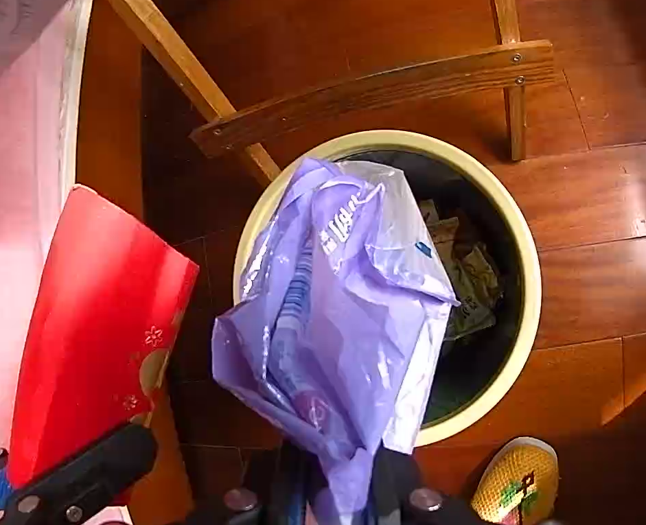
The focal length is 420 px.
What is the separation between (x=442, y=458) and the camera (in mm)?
512

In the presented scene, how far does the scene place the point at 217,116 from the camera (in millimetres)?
470

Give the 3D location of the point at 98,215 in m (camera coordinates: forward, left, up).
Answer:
(0.101, 0.060, 0.014)

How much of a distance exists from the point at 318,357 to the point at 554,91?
543 millimetres

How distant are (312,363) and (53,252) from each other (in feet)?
0.250

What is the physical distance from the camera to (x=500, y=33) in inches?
13.19

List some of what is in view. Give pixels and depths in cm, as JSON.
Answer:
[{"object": "yellow shoe", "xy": [517, 483], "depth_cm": 43.0}, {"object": "red envelope", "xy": [102, 329], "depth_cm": 10.5}, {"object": "crumpled purple plastic bag", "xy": [336, 308], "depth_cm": 9.4}, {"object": "dark wooden floor", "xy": [624, 206], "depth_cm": 42.8}]

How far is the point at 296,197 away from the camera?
0.117m

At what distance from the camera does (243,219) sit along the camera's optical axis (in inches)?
25.37

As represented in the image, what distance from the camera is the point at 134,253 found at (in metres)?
0.110

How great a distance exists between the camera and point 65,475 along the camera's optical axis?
8.6cm

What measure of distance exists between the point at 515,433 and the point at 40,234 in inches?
23.99

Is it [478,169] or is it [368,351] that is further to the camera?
[478,169]

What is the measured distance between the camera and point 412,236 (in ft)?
0.358

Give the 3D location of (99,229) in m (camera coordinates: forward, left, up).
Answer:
(0.102, 0.060, 0.010)

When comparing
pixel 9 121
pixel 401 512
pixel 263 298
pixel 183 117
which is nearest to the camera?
pixel 401 512

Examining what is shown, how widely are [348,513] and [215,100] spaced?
0.477m

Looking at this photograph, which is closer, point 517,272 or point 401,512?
point 401,512
